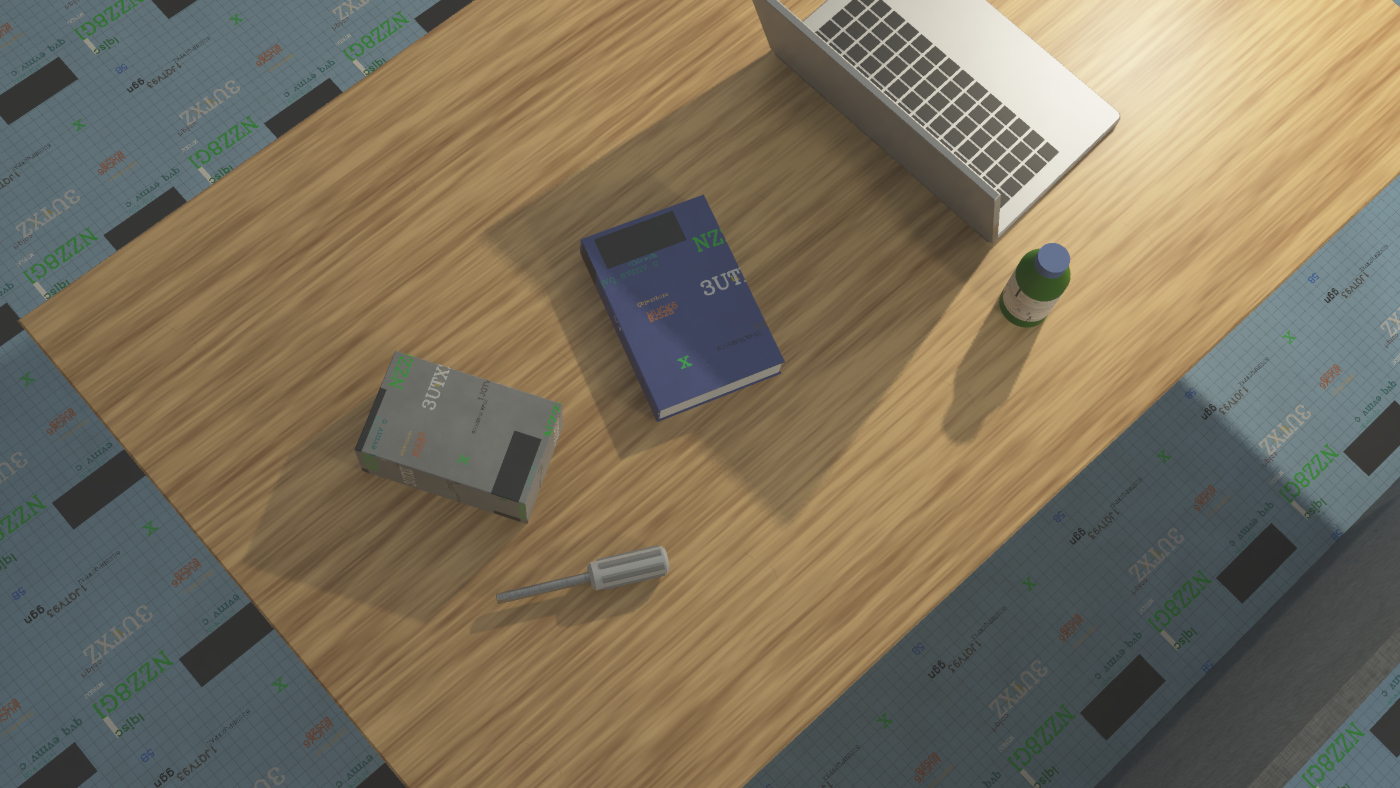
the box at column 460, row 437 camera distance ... 1.45 m
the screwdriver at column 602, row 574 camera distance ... 1.45 m
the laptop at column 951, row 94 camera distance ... 1.67 m
